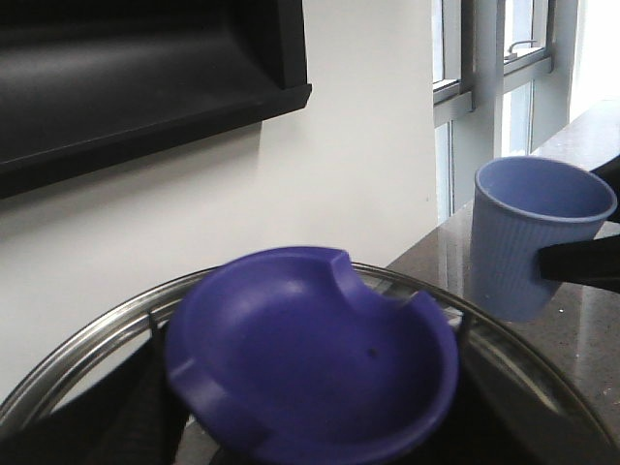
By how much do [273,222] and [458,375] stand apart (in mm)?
452

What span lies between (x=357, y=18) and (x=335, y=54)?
6.0cm

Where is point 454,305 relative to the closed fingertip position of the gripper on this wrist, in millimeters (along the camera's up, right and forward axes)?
(-4, 57, 73)

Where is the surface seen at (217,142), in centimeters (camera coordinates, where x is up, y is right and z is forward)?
(6.9, -9.1, 46.7)

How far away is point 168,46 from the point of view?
1.271 ft

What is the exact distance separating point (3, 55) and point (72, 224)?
0.432 ft

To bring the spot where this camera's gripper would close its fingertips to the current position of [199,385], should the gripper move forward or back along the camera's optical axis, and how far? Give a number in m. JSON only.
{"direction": "back", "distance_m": 0.027}

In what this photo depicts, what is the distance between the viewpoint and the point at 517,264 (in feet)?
1.053

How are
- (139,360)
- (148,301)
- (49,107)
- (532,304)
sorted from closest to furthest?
(139,360) → (148,301) → (49,107) → (532,304)

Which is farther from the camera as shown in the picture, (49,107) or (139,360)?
(49,107)

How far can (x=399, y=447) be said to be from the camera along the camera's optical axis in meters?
0.084

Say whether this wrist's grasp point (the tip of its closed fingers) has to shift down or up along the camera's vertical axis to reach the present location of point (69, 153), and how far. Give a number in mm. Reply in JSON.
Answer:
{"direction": "up", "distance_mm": 71}

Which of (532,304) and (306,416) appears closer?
(306,416)

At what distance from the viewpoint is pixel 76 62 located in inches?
13.09

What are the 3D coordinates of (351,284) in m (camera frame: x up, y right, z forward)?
(-0.018, 0.010, 0.119)

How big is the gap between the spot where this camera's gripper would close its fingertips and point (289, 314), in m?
0.010

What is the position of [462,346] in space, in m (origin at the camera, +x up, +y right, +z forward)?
(-0.028, 0.032, 0.101)

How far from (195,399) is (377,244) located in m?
0.657

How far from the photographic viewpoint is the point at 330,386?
0.341 feet

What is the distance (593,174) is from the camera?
1.101 ft

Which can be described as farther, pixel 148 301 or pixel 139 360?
pixel 148 301

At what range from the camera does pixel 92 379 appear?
0.079 metres

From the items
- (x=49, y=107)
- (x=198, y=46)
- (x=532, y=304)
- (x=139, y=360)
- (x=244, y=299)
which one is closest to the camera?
(x=139, y=360)

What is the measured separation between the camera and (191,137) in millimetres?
379

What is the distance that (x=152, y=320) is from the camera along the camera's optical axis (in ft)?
0.337

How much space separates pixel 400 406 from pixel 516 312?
0.282m
